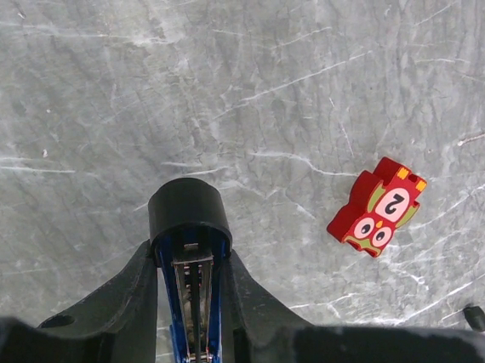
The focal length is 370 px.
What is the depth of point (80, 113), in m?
0.188
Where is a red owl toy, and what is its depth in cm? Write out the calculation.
Pixel: (380, 208)
Edge pixels: (354, 247), (404, 167)
Apparent size = sqrt((404 - 354)^2 + (247 - 167)^2) = 94 px
Actual size ≈ 6.8 cm
Distance = focal length * actual size / apparent size = 370 * 6.8 / 94 = 26.8 cm
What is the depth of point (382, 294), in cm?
35.3
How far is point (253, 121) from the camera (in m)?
0.222
